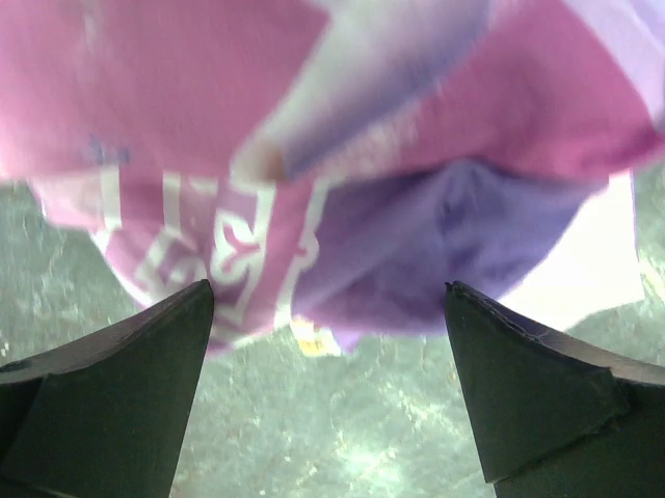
<question>Estimate the real-world distance between the surface at [506, 64] and the surface at [223, 82].</question>
<answer>61 millimeters</answer>
<question>How far apart, point to point, are the surface at [69, 73] and the surface at [283, 418]?</question>
<answer>251 millimeters</answer>
<question>Need depth of the surface at [283, 418] from the camera.</question>
<answer>282 millimeters</answer>
<question>Which is closer to where the photo was taken from, the surface at [11, 378] or the surface at [506, 64]?</question>
<answer>the surface at [11, 378]</answer>
<question>For this image, determine the depth of the surface at [656, 131].</question>
<answer>101 millimeters</answer>
<question>Any idea how far the surface at [462, 168] is from the surface at [656, 131]?</question>
<answer>47 millimeters</answer>
<question>For this image, is the camera closer to the surface at [462, 168] or not, when compared with the surface at [223, 82]?</question>
<answer>no</answer>
